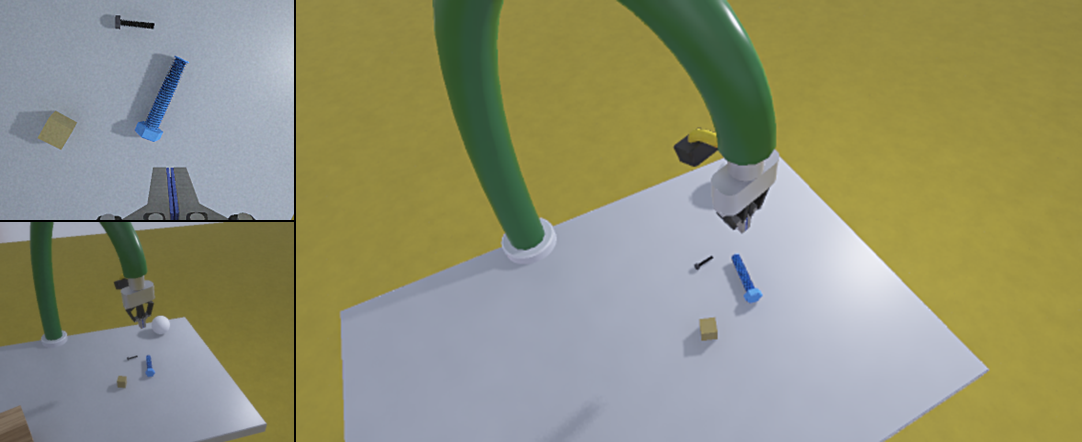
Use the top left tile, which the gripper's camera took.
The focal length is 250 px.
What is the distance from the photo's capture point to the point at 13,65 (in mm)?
244

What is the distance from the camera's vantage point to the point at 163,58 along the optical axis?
254mm

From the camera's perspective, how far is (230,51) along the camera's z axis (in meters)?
0.258

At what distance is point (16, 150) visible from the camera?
0.266 metres

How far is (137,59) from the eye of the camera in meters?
0.252

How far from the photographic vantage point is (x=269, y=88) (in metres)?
0.272

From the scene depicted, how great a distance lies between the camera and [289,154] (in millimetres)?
297

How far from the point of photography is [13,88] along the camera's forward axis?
0.819ft
